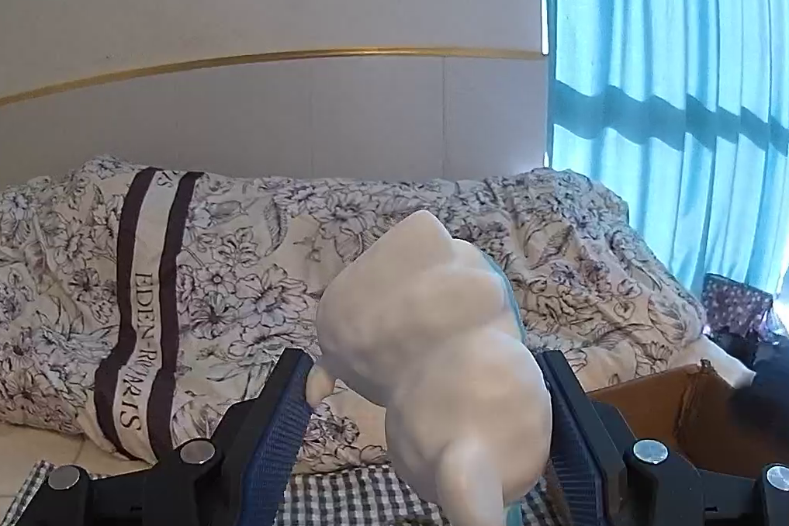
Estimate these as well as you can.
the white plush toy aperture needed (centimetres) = 4.0
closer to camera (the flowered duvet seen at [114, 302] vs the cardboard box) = cardboard box
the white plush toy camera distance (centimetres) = 9.2
